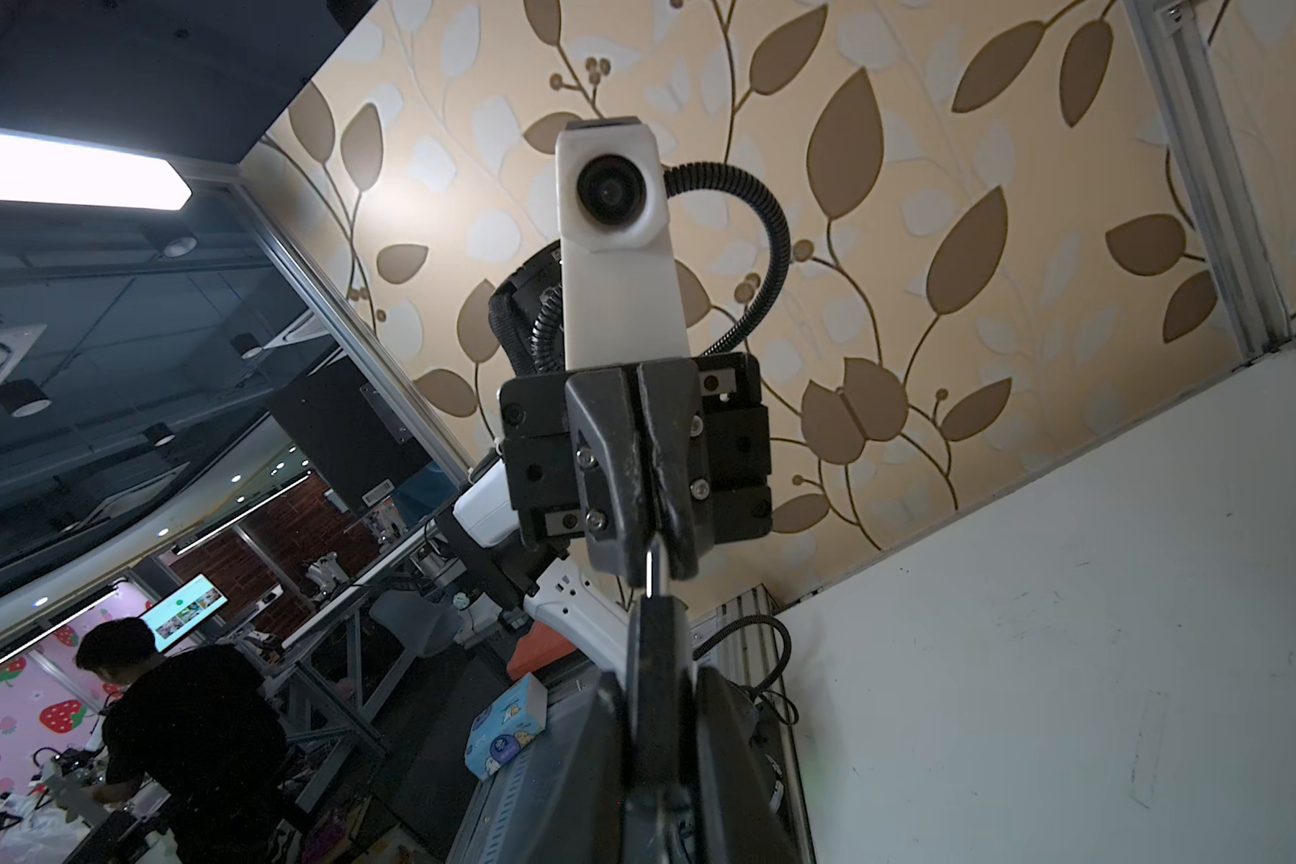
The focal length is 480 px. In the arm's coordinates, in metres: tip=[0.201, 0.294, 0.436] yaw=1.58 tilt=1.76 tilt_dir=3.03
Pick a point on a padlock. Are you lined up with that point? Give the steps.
Padlock: pixel (653, 675)
Spot straight below the gripper: (656, 696)
Error right in the picture ~ 0.006 m
Error up in the picture ~ -0.008 m (as if seen from straight overhead; perspective puts the point's pixel above the landing spot)
Picture right, in the arm's axes = (cos(yaw), sin(yaw)) = (cos(1.58), sin(1.58)) = (-0.009, 1.000)
Picture up, in the arm's axes = (-sin(yaw), cos(yaw)) = (-1.000, -0.009)
Move = error right * picture right + error up * picture up = 0.006 * (-0.009, 1.000) + (-0.008) * (-1.000, -0.009) = (0.008, 0.006) m
New position = tip + move = (0.201, 0.294) + (0.008, 0.006) = (0.209, 0.300) m
Length of the move = sqrt(0.008**2 + 0.006**2) = 0.010 m
Lined up (within 0.02 m)? 0.010 < 0.02, so yes
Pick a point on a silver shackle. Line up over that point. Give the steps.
Silver shackle: pixel (653, 559)
Spot straight below the gripper: (656, 696)
Error right in the picture ~ 0.008 m
Error up in the picture ~ 0.020 m
Picture right, in the arm's axes = (cos(yaw), sin(yaw)) = (cos(1.58), sin(1.58)) = (-0.009, 1.000)
Picture up, in the arm's axes = (-sin(yaw), cos(yaw)) = (-1.000, -0.009)
Move = error right * picture right + error up * picture up = 0.008 * (-0.009, 1.000) + 0.020 * (-1.000, -0.009) = (-0.020, 0.008) m
New position = tip + move = (0.201, 0.294) + (-0.020, 0.008) = (0.181, 0.302) m
Length of the move = sqrt((-0.020)**2 + 0.008**2) = 0.022 m
Lined up before moving (within 0.02 m)? 0.022 >= 0.02, so no
